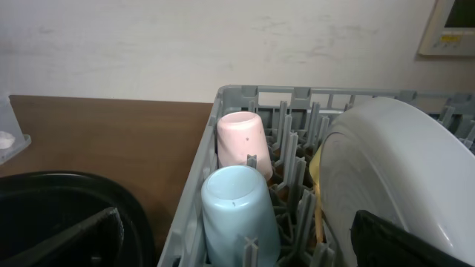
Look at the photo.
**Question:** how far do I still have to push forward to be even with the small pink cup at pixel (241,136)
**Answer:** approx. 192 mm

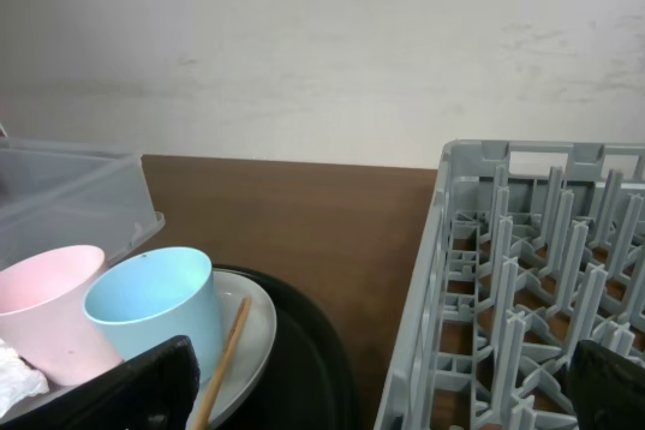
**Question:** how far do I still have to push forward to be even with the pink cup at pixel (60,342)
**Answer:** approx. 124 mm

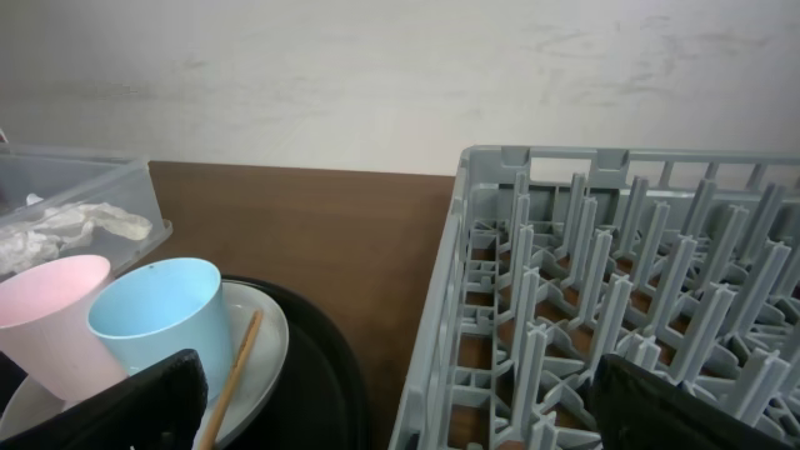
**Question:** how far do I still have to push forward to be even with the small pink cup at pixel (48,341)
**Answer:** approx. 121 mm

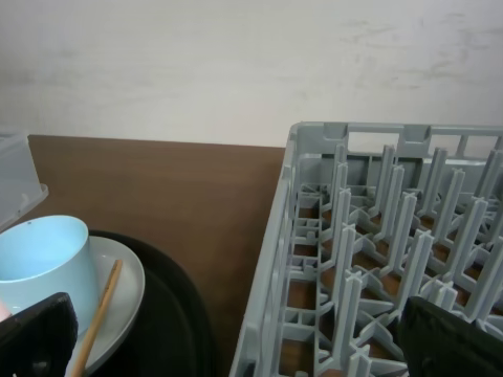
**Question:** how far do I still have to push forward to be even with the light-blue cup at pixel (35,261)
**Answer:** approx. 156 mm

